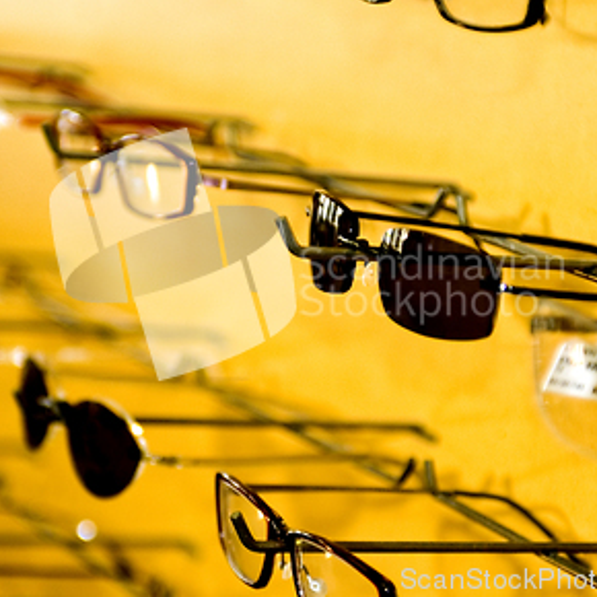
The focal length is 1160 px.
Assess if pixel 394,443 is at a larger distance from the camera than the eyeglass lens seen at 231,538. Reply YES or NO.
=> YES
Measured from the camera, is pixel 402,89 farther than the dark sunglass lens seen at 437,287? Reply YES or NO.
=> YES
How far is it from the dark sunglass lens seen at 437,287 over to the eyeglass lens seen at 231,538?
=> 12.1 centimetres
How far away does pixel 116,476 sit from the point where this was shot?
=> 50.5 centimetres
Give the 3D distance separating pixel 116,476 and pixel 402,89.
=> 21.2 centimetres
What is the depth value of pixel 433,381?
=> 49.5 centimetres
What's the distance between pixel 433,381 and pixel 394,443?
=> 3.8 centimetres
